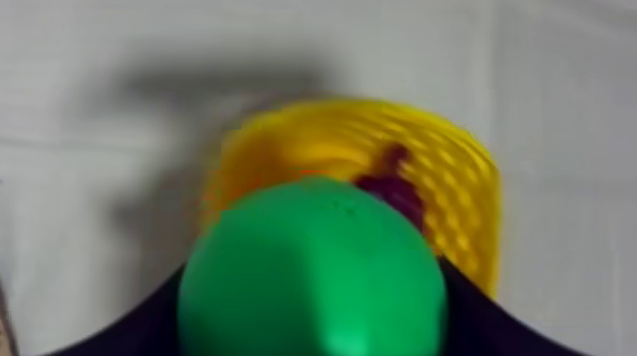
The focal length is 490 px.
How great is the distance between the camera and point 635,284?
0.444m

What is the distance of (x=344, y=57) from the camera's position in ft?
1.234

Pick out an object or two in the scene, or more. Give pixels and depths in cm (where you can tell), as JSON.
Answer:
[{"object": "knobbly grapes", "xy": [395, 190]}, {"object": "bright-green toy pear", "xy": [312, 294]}, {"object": "latticed yellow basket", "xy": [469, 186], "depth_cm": 29.8}]

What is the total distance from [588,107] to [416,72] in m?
0.199

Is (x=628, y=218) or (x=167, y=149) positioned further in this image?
(x=628, y=218)

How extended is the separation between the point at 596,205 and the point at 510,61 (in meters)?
0.171

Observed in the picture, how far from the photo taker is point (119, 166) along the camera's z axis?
0.331 meters

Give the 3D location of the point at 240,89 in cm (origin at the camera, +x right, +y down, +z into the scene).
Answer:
(-5.8, -6.5, 35.5)

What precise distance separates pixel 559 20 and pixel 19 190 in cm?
50.9

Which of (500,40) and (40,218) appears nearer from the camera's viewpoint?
(40,218)

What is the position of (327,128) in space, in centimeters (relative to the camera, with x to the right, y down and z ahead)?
(0.5, -2.7, 26.5)

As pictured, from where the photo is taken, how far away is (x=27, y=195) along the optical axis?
313 mm

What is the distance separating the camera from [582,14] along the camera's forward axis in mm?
442

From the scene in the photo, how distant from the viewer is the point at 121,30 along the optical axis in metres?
0.335

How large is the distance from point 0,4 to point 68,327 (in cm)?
25.6

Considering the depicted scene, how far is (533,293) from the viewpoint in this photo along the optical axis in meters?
0.408

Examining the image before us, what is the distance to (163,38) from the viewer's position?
1.126ft
